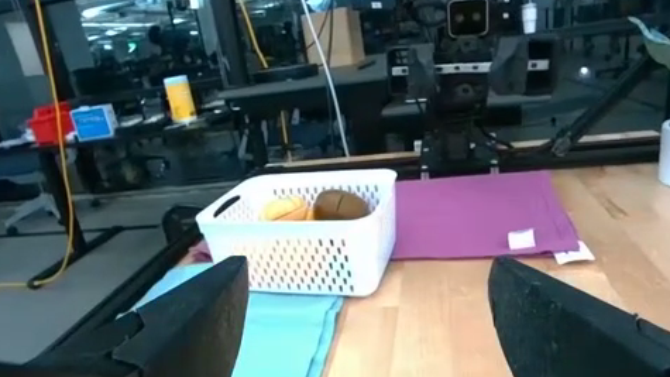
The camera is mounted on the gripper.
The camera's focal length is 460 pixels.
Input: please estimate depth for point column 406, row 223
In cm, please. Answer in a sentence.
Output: Point column 406, row 223 has a depth from the camera of 57.8 cm.
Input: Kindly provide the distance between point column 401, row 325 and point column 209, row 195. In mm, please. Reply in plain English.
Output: Straight-line distance, point column 401, row 325 to point column 209, row 195: 3229 mm.
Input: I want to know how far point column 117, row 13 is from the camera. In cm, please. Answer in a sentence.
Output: The distance from the camera to point column 117, row 13 is 331.2 cm.
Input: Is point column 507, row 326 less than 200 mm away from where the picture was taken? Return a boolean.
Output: True
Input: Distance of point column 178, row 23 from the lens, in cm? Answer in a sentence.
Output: The estimated depth of point column 178, row 23 from the camera is 330.2 cm.
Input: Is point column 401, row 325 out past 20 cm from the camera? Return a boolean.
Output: True
